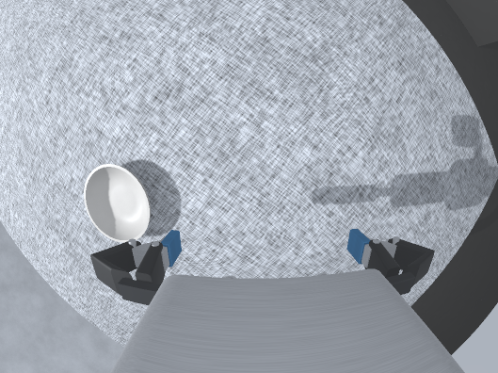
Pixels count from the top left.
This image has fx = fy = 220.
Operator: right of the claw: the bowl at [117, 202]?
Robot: No
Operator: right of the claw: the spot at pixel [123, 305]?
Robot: No
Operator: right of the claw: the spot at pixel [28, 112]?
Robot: No
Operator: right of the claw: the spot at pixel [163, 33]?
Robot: No
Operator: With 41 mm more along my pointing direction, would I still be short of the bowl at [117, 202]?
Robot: Yes
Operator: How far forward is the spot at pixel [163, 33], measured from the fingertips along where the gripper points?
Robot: That'd be 9.4 cm.
